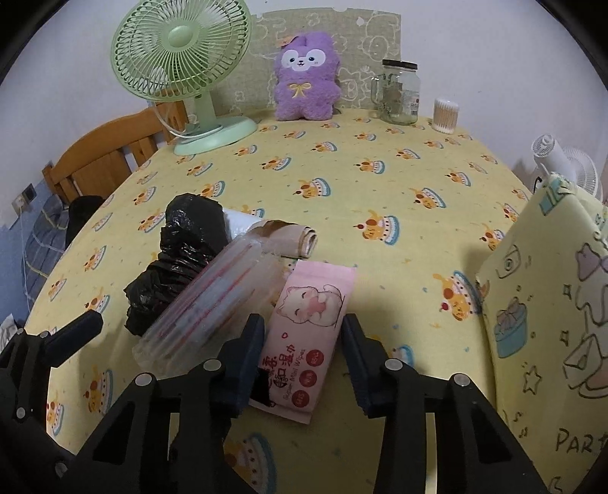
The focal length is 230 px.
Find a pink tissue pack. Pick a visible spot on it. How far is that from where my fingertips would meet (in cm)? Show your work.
Where the fingertips would meet: at (304, 326), depth ≈ 12.9 cm
Pink tissue pack: at (307, 316), depth ≈ 12.1 cm
Ahead = object depth − fingertip depth = 12.1 − 12.9 = -0.8 cm
Right of the fingertips ≈ 0.2 cm
Down from the fingertips ≈ -0.8 cm
Distance = √(ahead² + right² + down²) = √((-0.8)² + 0.2² + (-0.8)²) = 1.1 cm
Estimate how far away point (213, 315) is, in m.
0.12
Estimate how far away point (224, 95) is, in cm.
46.3
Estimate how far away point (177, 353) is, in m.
0.10
